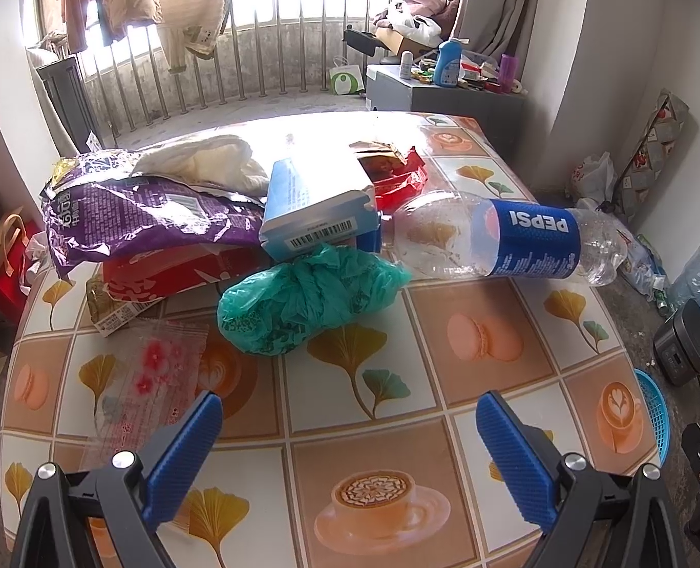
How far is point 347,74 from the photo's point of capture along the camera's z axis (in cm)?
187.3

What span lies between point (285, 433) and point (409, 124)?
1.491 ft

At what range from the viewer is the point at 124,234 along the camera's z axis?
0.15 m

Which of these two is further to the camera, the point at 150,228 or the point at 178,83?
the point at 178,83

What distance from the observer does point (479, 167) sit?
14.33 inches

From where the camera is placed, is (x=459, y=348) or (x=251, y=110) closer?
(x=459, y=348)

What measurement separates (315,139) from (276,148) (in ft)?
0.18

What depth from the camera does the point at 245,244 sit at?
0.666 feet

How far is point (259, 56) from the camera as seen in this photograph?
1.70 meters

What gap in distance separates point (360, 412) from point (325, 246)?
0.329ft

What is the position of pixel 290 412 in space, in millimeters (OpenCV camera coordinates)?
(-35, 76, 175)

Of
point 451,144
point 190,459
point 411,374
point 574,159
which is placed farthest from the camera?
point 574,159

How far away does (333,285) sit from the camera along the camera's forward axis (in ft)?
0.60

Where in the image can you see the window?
(254, 1)

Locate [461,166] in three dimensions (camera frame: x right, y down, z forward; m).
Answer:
(0.140, -0.151, 0.363)

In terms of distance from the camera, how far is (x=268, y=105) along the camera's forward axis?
5.871 feet

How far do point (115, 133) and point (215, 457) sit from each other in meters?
2.60

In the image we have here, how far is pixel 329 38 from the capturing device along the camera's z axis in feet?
5.59

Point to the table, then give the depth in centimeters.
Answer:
(294, 134), 40.9 centimeters
